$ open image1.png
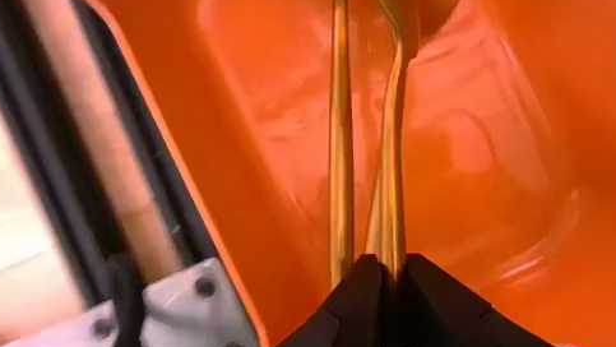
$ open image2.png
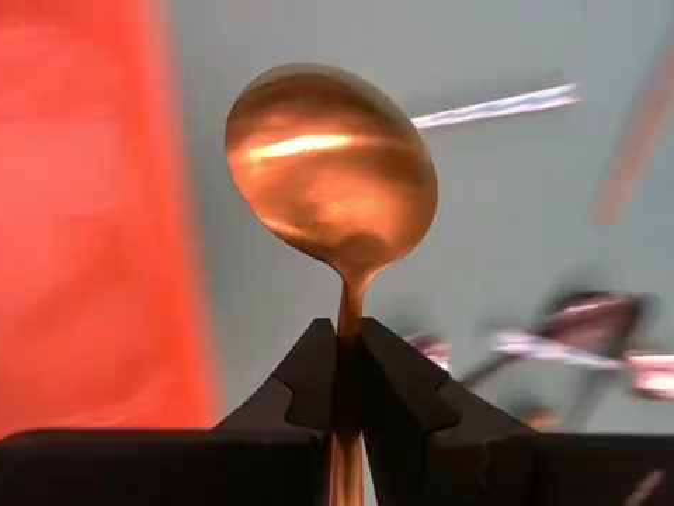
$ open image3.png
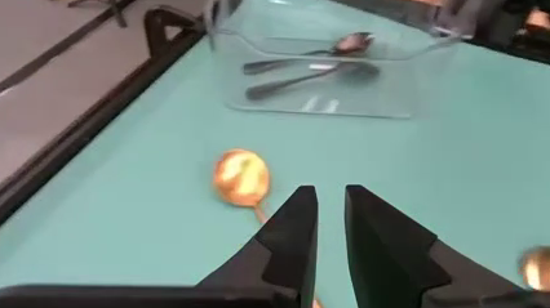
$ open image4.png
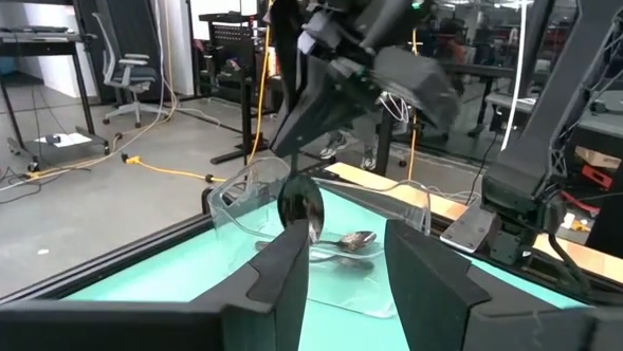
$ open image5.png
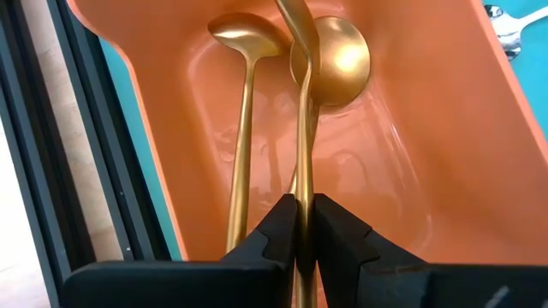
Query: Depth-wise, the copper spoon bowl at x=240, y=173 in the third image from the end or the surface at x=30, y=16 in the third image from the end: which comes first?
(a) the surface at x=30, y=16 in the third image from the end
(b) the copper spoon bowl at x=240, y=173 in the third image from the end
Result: b
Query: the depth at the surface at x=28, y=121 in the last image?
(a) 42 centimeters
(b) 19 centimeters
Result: b
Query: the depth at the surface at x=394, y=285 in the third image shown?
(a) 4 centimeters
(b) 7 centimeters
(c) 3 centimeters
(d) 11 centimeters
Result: b
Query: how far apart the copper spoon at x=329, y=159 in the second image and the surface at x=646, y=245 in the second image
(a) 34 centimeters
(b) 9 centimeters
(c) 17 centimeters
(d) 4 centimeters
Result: a
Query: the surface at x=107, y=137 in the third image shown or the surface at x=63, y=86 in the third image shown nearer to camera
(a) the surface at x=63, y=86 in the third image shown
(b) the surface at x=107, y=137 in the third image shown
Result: b
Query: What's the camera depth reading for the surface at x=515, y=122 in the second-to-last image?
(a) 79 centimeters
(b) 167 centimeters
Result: a
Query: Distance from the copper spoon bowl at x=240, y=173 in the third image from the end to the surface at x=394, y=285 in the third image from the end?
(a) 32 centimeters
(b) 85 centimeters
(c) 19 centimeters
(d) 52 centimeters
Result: a
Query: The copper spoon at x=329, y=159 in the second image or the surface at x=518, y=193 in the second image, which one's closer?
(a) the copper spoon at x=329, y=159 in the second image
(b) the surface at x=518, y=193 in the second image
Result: a
